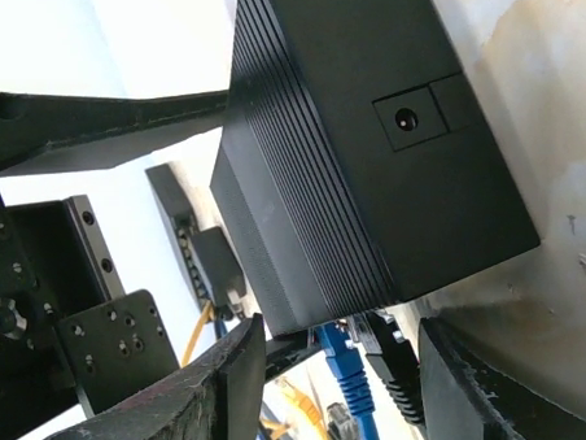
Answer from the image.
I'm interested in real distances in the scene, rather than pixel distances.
> Please compute the straight-line distance between the spot at [101, 5] and the spot at [279, 14].
70 centimetres
> depth from camera for the spot at [279, 14]
10 centimetres
> Can you measure the spot at [180, 48] to the spot at [231, 248]?
16 centimetres
> i need the depth for the spot at [81, 51]
82 centimetres
> distance from the spot at [514, 199] to the spot at [256, 151]?
7 centimetres
> From the viewpoint of this shot, is the spot at [180, 48] under 20 centimetres away?
no
> At what distance from the camera does the spot at [514, 199] appear?
9 centimetres
